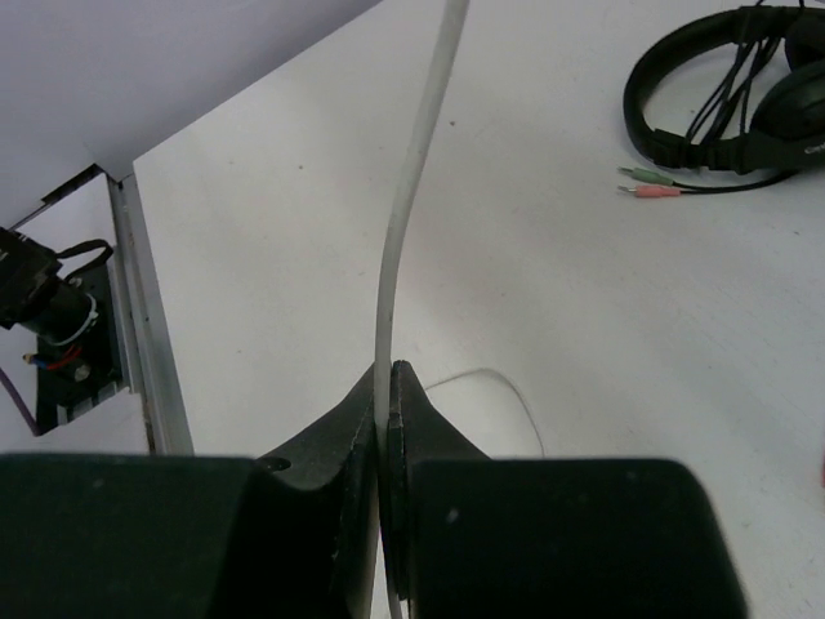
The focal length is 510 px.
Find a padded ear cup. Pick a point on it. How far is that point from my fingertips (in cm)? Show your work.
Where the fingertips would meet: pixel (391, 373), depth ≈ 14.9 cm
Padded ear cup: pixel (789, 112), depth ≈ 34.1 cm
Forward = object depth - fingertip depth = 34.1 - 14.9 = 19.2 cm
Right of the fingertips ≈ 26.3 cm
Down from the fingertips ≈ -15.6 cm
Distance = √(forward² + right² + down²) = √(19.2² + 26.3² + (-15.6)²) = 36.1 cm
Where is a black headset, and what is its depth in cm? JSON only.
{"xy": [783, 138], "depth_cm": 34.8}
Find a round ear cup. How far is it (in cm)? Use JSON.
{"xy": [797, 52], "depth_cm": 38.7}
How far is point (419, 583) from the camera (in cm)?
3.0
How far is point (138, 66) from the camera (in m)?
0.70
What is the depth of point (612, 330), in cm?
36.7
